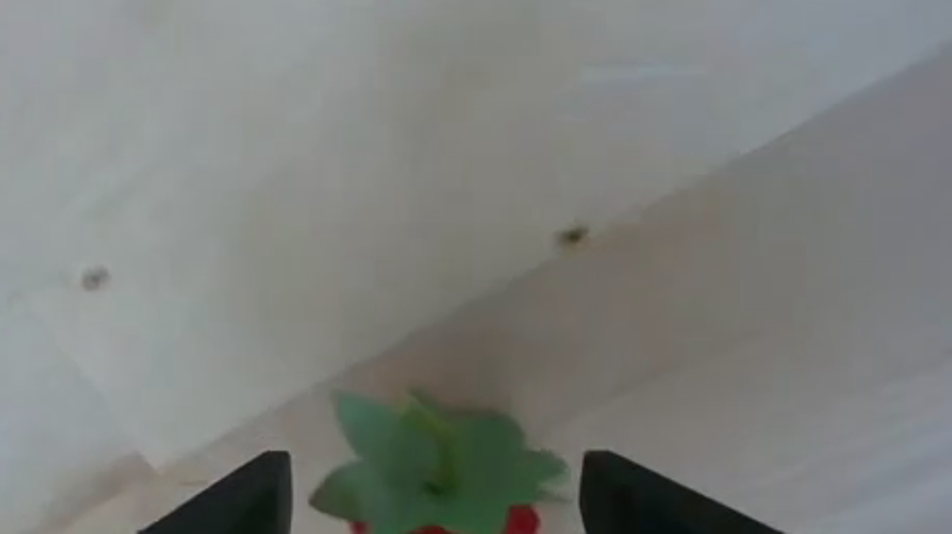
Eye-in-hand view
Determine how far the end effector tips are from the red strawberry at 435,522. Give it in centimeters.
1.4 centimeters
